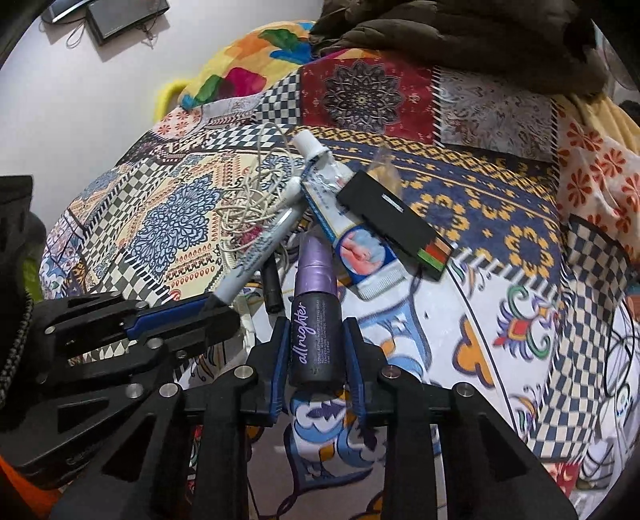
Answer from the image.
(1) How far back from the lens is the purple setting-spray bottle at [315, 316] (millimetres)? Tell me briefly.
Solution: Looking through the camera, the purple setting-spray bottle at [315, 316] is about 109 mm away.
(2) Tell me the distance from the viewpoint to the squeezed white-and-blue tube at [343, 224]. Give it in millimetres. Tell me briefly.
Solution: The squeezed white-and-blue tube at [343, 224] appears at a camera distance of 131 mm.
(3) What's the depth of the flat black rectangular case at [393, 224] in this frame (millimetres)? Tell me briefly.
Solution: Looking through the camera, the flat black rectangular case at [393, 224] is about 128 mm away.
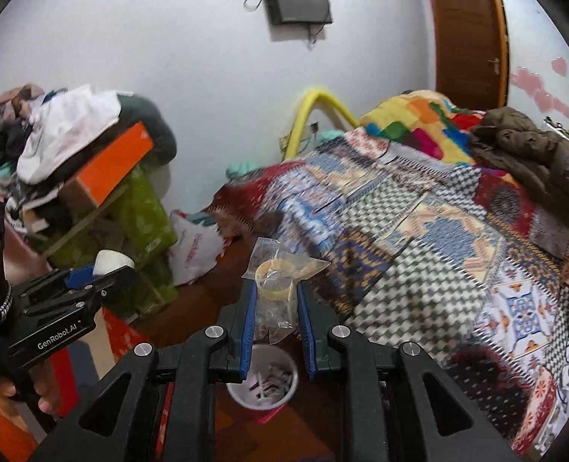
(4) How far back from the lens is the surface at [226, 216] (millimetres)? Tell me briefly.
Solution: Looking through the camera, the surface at [226, 216] is about 671 mm away.
(5) Tell me the distance from the viewpoint to the surface at [450, 364]. Give it in millimetres. Tell me briefly.
Solution: The surface at [450, 364] appears at a camera distance of 257 mm.
(6) What's the depth of the surface at [377, 281] in this frame (millimetres)? Tell me briefly.
Solution: Looking through the camera, the surface at [377, 281] is about 370 mm away.
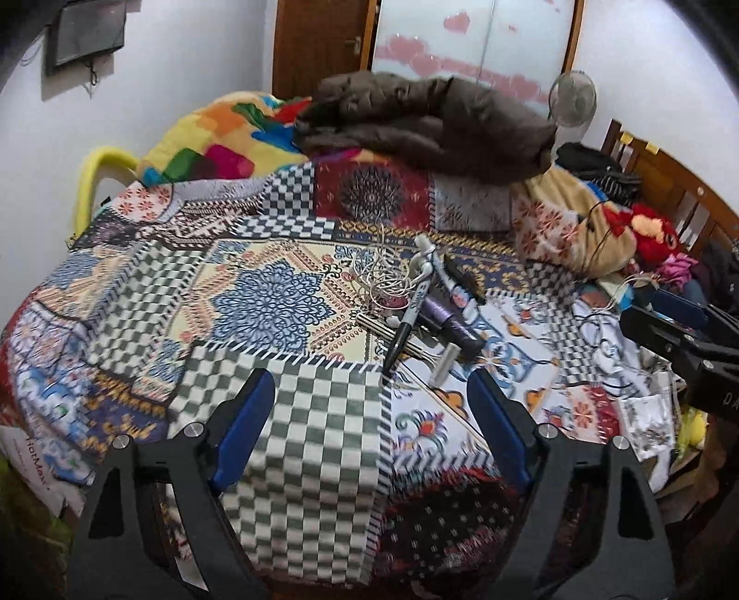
(7) How far back from the lens is the marker at [407, 319] (millimetres)? Tell me briefly.
Solution: Looking through the camera, the marker at [407, 319] is about 261 mm away.
(8) Tell me the distance from the viewpoint to the surface at [364, 65]. Give it in millimetres. Tell me briefly.
Solution: The surface at [364, 65] appears at a camera distance of 1494 mm.
(9) What's the depth of the surface at [469, 479] in this frame (millimetres)? Tell me briefly.
Solution: Looking through the camera, the surface at [469, 479] is about 189 mm away.
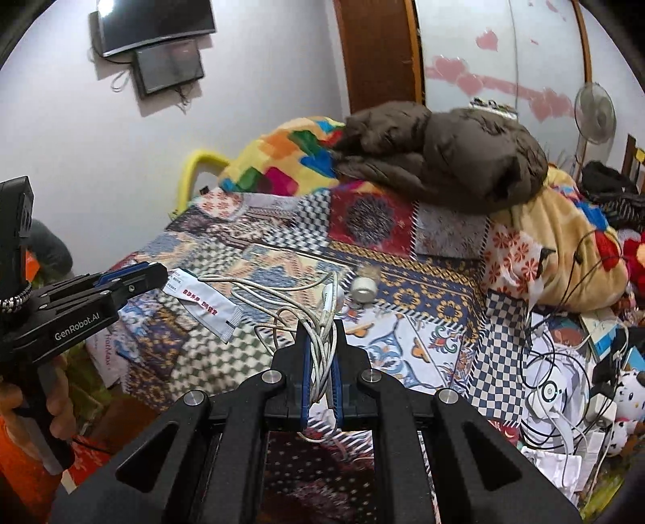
(10) How far back from the lens is the surface at [173, 84] (millimetres)? Tell me briefly.
Solution: Looking through the camera, the surface at [173, 84] is about 867 mm away.
(11) Tell me the distance from the viewpoint to the surface at [237, 341]. Give it in millimetres. Tell me briefly.
Solution: The surface at [237, 341] appears at a camera distance of 363 mm.
(12) What's the depth of the surface at [258, 169] in this frame (millimetres)? Tell me briefly.
Solution: Looking through the camera, the surface at [258, 169] is about 773 mm away.
